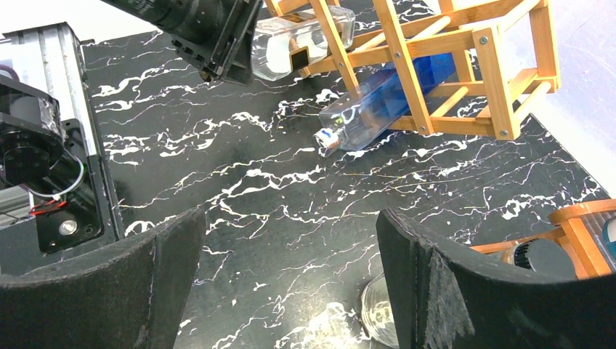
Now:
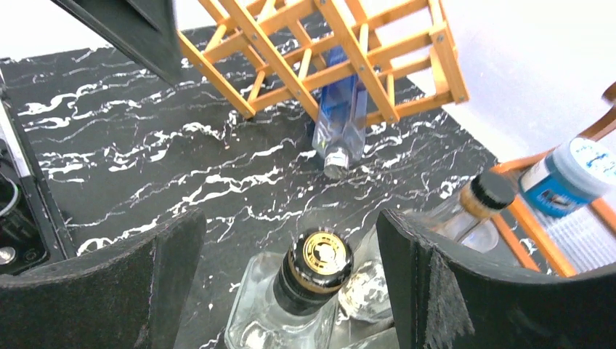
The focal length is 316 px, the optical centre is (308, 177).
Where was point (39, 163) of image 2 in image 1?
[104, 143]
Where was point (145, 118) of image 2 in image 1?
[198, 105]
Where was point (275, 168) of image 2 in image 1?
[318, 166]
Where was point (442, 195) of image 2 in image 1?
[505, 215]
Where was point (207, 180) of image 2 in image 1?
[248, 173]
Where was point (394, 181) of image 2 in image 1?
[449, 193]
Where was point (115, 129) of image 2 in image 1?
[170, 114]
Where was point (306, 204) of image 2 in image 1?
[345, 209]
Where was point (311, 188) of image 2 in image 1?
[353, 192]
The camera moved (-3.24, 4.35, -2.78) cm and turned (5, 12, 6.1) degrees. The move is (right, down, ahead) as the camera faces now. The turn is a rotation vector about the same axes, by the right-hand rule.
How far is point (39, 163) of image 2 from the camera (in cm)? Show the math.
Same point in image 1: (104, 143)
Lens distortion: small
Corrected for the turn = (104, 143) rotated by (-5, -12, -6.1) degrees = (-7, 197)
Disparity in x = -7 - 39 = -46 px
Pixels from centre = -7 - 308 = -315 px
Depth = (focal length × move right - pixels from centre × move ahead) / disparity = (316 × (-3.24) - (-315) × (-2.78)) / (-46) = (-1023.84 - 875.7) / (-46) = -1899.54 / (-46) = 41.3 cm
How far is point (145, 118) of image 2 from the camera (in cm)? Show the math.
Same point in image 1: (198, 105)
Lens distortion: small
Corrected for the turn = (198, 105) rotated by (-5, -12, -6.1) degrees = (113, 144)
Disparity in x = 113 - 145 = -32 px
Pixels from centre = 113 - 308 = -195 px
Depth = (focal length × move right - pixels from centre × move ahead) / disparity = (316 × (-3.24) - (-195) × (-2.78)) / (-32) = (-1023.84 - 542.1) / (-32) = -1565.94 / (-32) = 48.9 cm
